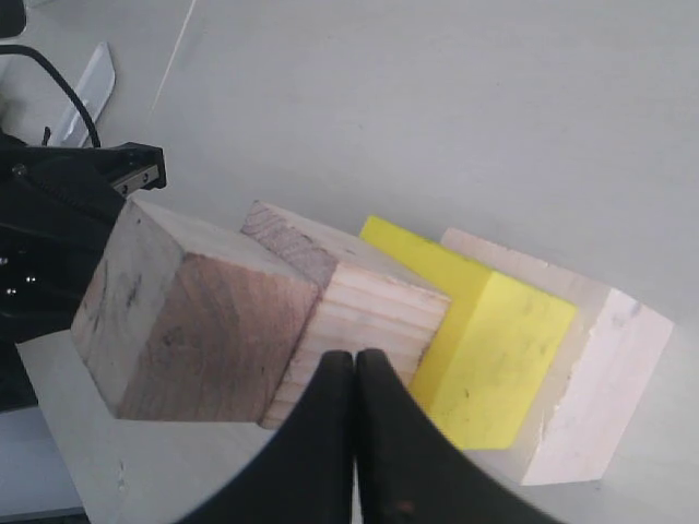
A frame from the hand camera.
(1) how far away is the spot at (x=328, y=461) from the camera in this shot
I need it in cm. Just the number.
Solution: 7.5
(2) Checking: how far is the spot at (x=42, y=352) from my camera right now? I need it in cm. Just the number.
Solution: 81.9
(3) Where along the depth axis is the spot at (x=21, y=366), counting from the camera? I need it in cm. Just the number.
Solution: 107.5
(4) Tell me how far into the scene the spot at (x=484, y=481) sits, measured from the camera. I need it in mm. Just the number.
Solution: 69
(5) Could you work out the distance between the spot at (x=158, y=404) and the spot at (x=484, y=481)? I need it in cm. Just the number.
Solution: 7.4
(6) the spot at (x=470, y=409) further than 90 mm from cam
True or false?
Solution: true
